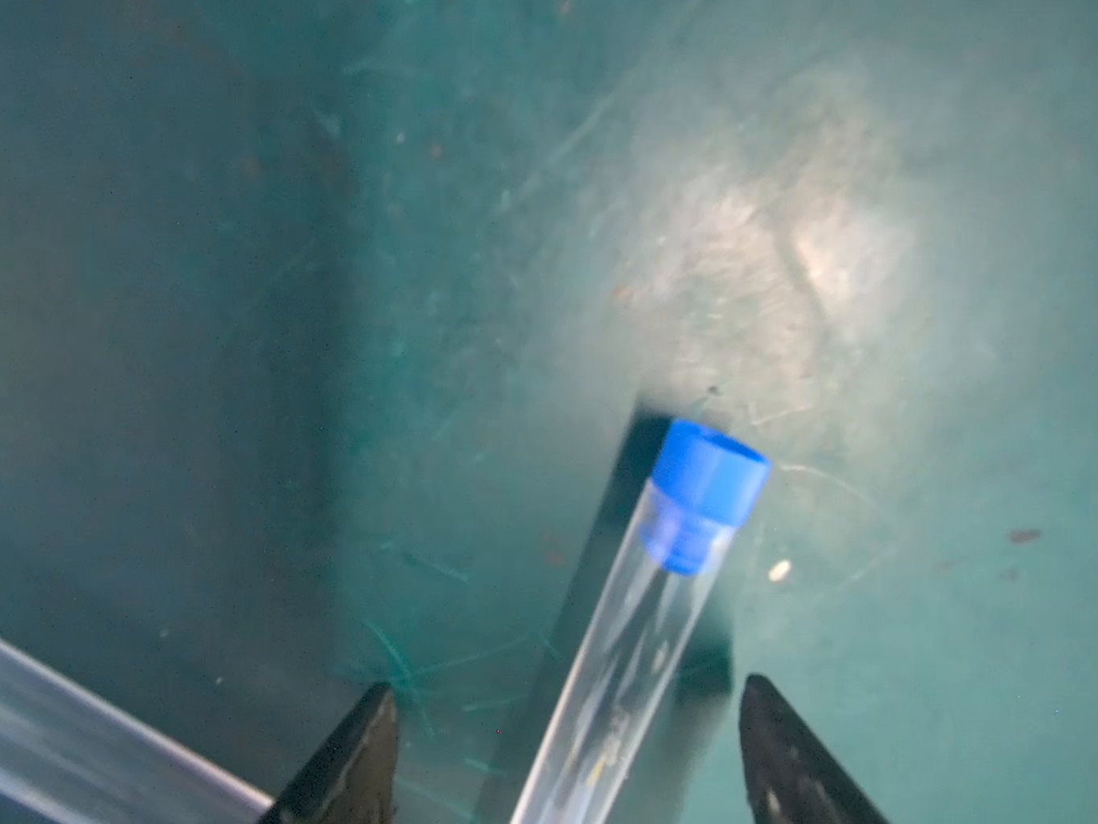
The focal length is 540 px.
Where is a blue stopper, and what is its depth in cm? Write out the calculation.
Location: (708, 472)
Edge pixels: (652, 481), (742, 524)
Span in pixels = sqrt((742 - 652)**2 + (524 - 481)**2) = 100 px
Actual span ~ 1.6 cm
Depth = focal length * actual span / span in pixels = 540 * 1.6 / 100 = 8.6 cm
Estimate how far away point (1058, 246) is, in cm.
8.9
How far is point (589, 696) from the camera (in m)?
0.10
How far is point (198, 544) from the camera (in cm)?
9.1
